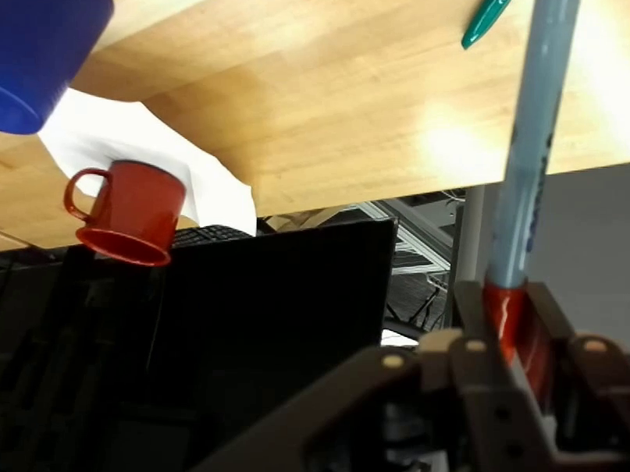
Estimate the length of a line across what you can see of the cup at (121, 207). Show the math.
Real size ≈ 10.4 cm
Opposite edges: (110, 256), (132, 161)
Size in pixels = √((132 - 110)² + (256 - 161)²) = 98 px
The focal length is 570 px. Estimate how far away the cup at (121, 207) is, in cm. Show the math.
Depth = focal length · real size / size in pixels = 570 · 10.4 / 98 = 60.5 cm
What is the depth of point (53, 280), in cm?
147.4
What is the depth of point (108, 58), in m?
0.42
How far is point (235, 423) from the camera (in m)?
1.02
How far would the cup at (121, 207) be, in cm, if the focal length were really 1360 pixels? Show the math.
Depth = focal length · real size / size in pixels = 1360 · 10.4 / 98 = 144.3 cm
